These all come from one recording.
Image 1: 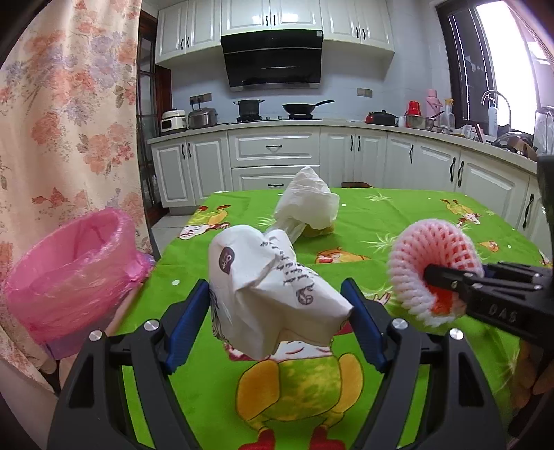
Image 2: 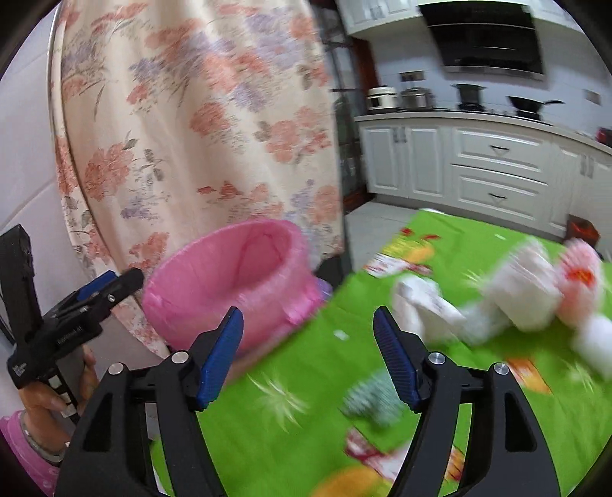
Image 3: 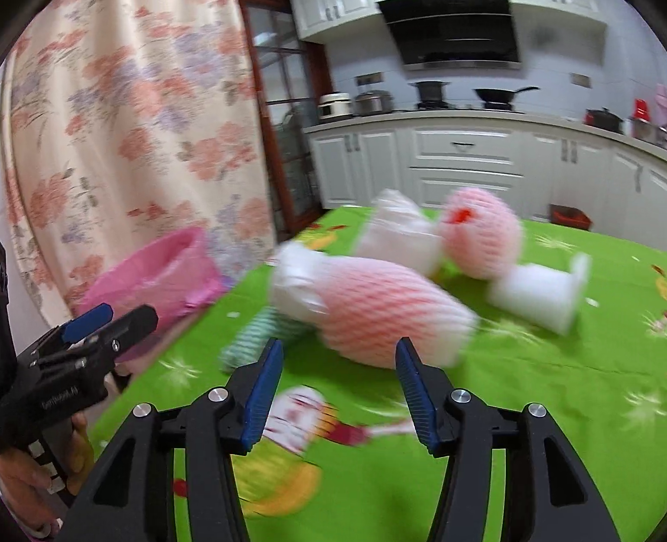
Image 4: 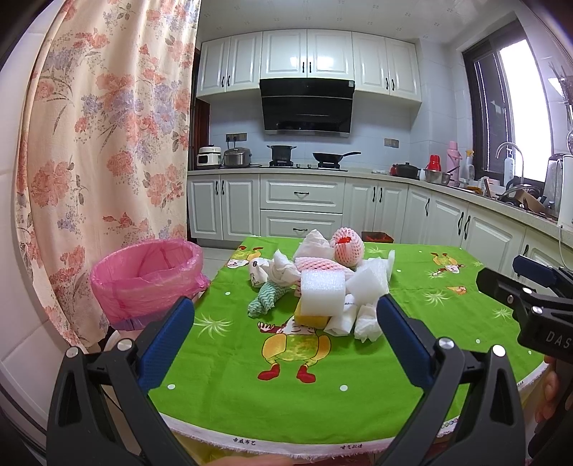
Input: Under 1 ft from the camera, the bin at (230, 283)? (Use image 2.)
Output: No.
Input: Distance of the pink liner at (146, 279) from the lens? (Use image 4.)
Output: It's 0.9 ft away.
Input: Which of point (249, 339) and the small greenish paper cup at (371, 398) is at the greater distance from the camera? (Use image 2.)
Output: Point (249, 339) is further away.
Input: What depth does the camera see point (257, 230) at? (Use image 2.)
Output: That's 1.3 ft.
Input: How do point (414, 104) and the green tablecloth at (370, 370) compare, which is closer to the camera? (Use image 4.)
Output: I'd say the green tablecloth at (370, 370).
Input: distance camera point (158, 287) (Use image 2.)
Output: That's 1.0 ft.
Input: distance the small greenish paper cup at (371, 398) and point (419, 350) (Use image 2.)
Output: Just about 0.4 ft.
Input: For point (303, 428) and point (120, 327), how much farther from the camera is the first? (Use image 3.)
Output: Point (303, 428) is 0.2 ft farther back.
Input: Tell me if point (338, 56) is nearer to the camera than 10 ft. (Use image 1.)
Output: Yes.
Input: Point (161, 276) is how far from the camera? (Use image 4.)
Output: That's 1.0 ft.
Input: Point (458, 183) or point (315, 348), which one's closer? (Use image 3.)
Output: Point (315, 348) is closest.
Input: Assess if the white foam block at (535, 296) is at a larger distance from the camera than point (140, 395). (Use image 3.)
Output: No.
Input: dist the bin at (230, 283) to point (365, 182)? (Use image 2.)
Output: It's about 6.5 ft.
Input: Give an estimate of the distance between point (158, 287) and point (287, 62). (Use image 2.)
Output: I get 1.9 ft.
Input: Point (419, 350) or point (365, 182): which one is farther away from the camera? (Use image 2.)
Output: It would be point (365, 182).
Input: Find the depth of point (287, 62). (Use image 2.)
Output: Somewhere near 1.5 ft.
